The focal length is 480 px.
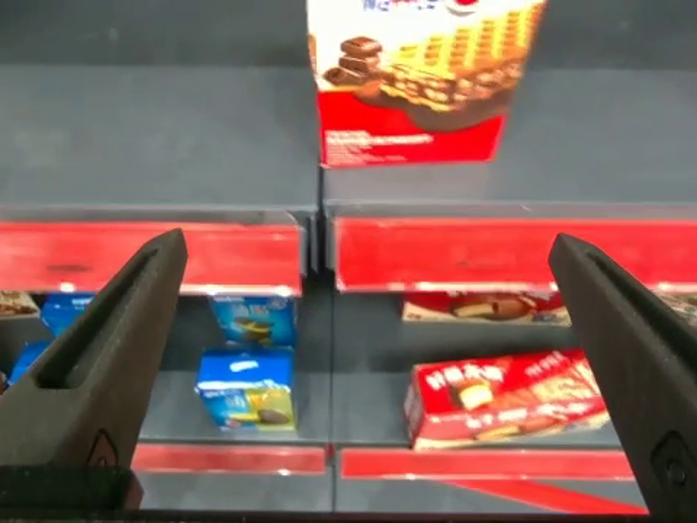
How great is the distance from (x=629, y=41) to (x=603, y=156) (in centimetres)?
13.8

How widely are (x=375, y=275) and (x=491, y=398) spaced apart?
1.001 feet

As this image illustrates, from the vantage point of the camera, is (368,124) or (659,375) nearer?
(659,375)

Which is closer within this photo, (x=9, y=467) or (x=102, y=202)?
(x=9, y=467)

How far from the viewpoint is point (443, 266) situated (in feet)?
0.825

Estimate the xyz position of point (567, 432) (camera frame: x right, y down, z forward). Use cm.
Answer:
(26.0, 20.3, 56.9)

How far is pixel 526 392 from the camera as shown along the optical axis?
496mm

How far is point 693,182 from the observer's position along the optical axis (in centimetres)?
25.5

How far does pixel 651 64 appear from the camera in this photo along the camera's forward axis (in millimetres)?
325

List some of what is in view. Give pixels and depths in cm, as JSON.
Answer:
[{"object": "wafer box", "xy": [420, 80], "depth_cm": 22.3}]

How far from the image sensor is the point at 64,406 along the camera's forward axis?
0.071 m

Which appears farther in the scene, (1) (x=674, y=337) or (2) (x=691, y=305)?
(2) (x=691, y=305)

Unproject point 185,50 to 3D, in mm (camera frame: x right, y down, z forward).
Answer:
(-119, -153, 339)

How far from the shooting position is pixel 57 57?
0.333 meters

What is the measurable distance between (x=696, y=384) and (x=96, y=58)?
0.384m

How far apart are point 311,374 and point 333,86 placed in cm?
46.5

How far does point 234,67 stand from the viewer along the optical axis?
326 millimetres

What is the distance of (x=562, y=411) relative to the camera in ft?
1.689
